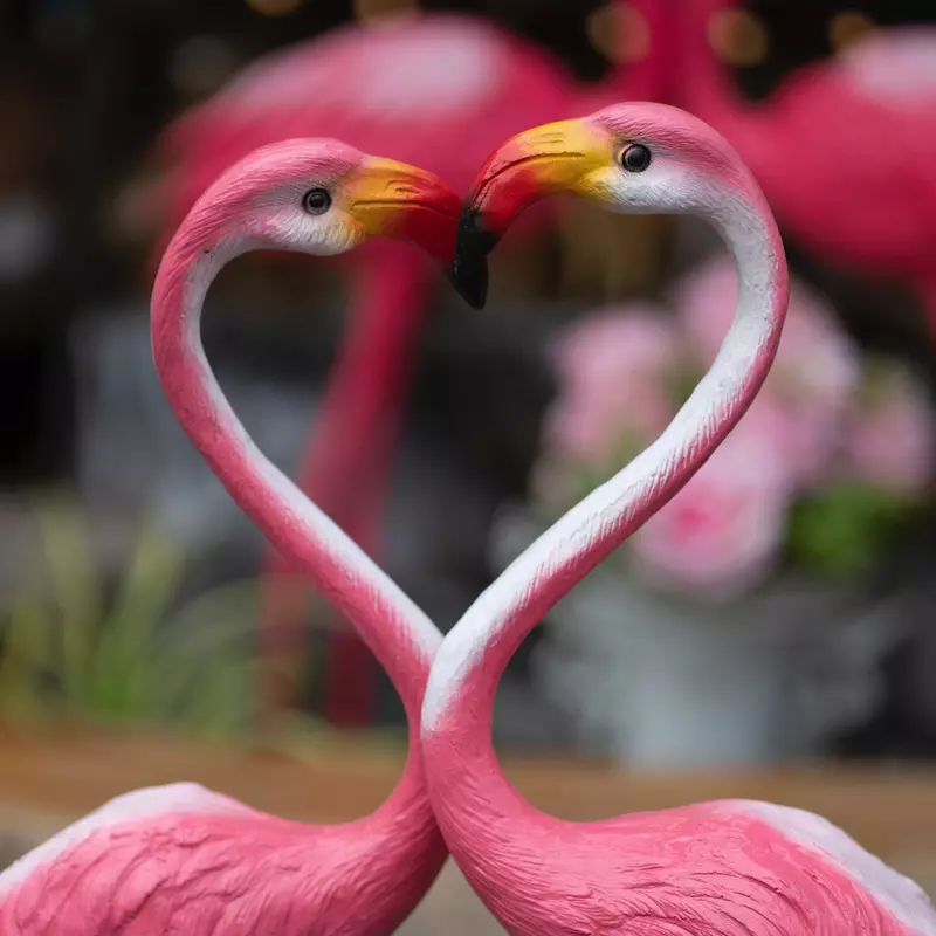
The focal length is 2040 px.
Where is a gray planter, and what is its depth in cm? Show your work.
Location: (707, 665)
Edges: (538, 647), (879, 682)
Apparent size = √((879 - 538)² + (682 - 647)²) = 343 px
Physical size ≈ 24.0 cm
Depth = focal length · physical size / apparent size = 2040 · 24.0 / 343 = 142.7 cm
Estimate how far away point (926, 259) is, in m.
1.489
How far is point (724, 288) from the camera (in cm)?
139.5
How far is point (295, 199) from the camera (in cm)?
85.6
